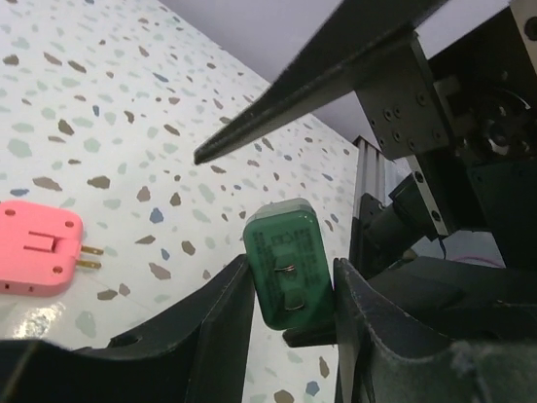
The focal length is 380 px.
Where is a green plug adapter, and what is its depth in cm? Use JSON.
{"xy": [283, 242], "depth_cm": 12.9}
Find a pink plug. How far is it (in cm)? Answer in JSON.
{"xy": [39, 237], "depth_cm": 26.0}
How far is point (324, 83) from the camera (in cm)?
11.9
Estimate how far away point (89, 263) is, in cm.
27.8
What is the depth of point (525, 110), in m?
0.110
